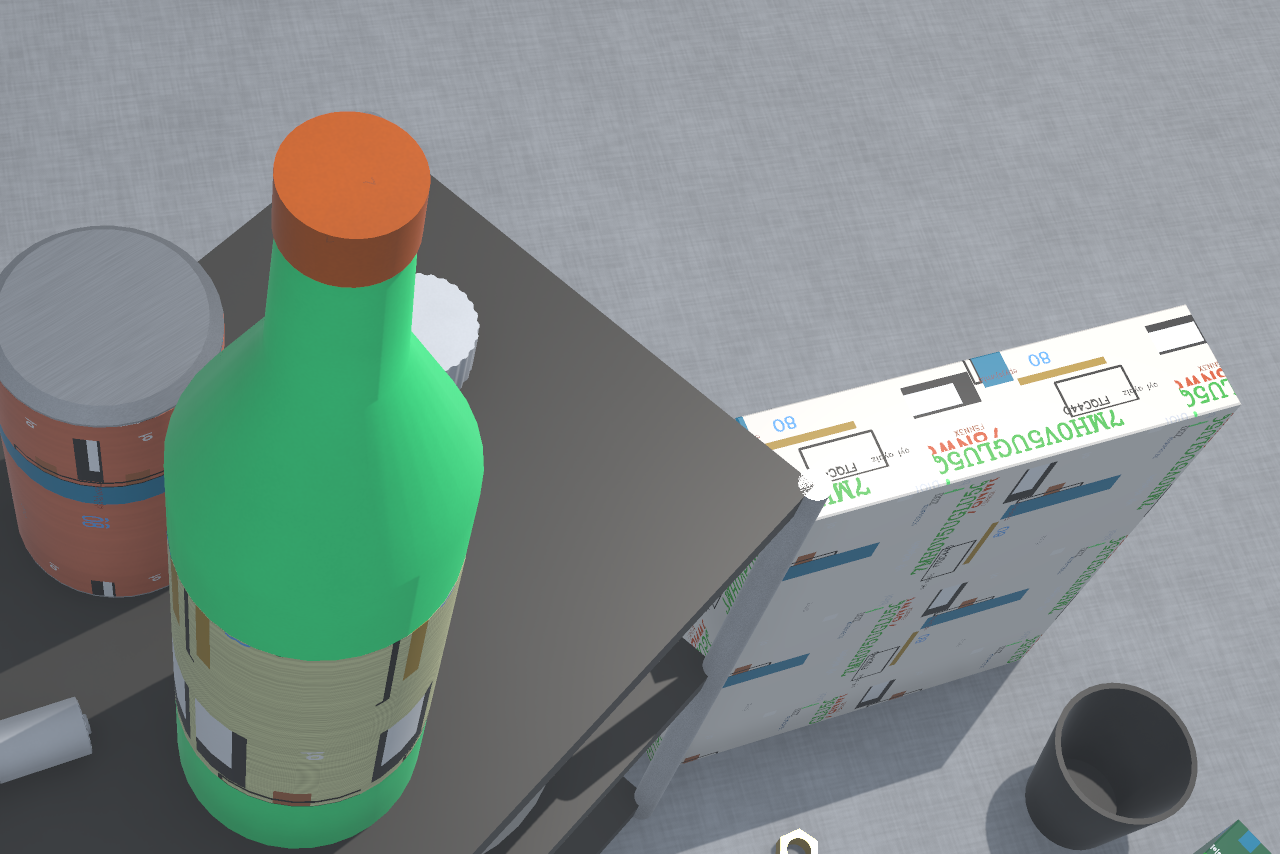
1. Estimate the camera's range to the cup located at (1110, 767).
107.7 cm
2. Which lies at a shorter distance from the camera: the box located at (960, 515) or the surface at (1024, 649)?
the box located at (960, 515)
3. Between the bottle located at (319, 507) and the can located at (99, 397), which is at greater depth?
the can
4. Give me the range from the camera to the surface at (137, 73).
119.8 cm
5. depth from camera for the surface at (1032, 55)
132.8 cm
